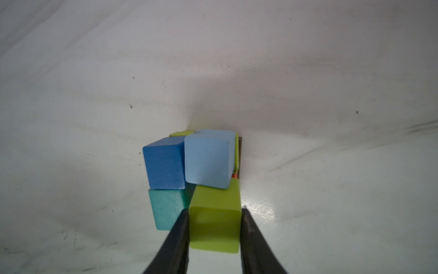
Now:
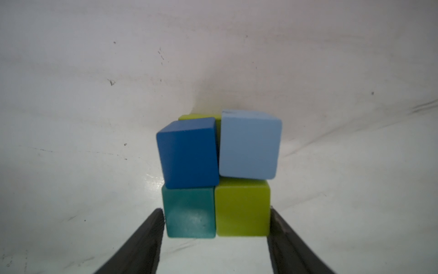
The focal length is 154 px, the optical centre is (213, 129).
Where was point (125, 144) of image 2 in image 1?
[140, 153]
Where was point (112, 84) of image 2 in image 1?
[131, 107]
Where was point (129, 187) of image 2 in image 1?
[142, 187]
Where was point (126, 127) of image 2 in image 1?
[140, 139]
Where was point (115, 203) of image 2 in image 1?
[132, 199]
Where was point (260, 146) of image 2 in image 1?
[214, 160]
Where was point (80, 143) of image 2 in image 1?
[110, 151]
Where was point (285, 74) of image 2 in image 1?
[264, 96]
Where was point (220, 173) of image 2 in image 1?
[186, 180]
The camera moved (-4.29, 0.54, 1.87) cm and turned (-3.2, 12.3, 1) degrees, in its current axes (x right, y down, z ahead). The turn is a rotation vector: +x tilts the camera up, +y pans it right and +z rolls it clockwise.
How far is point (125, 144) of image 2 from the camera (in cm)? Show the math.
Same point in image 1: (140, 153)
Lens distortion: small
Without the rotation = (140, 153) rotated by (3.2, -12.3, -1) degrees = (95, 149)
Parallax in x = 95 - 125 = -30 px
Pixels from centre = 95 - 213 = -118 px
Depth = (focal length * move right - pixels from centre * move ahead) / parallax = (154 * (-4.29) - (-118) * 1.87) / (-30) = (-660.66 - (-220.66)) / (-30) = -440 / (-30) = 14.7 cm
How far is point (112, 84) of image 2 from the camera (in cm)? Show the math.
Same point in image 1: (131, 107)
Lens distortion: small
Without the rotation = (131, 107) rotated by (3.2, -12.3, -1) degrees = (80, 96)
Parallax in x = 80 - 112 = -32 px
Pixels from centre = 80 - 213 = -133 px
Depth = (focal length * move right - pixels from centre * move ahead) / parallax = (154 * (-4.29) - (-133) * 1.87) / (-32) = (-660.66 - (-248.71)) / (-32) = -411.95 / (-32) = 12.9 cm
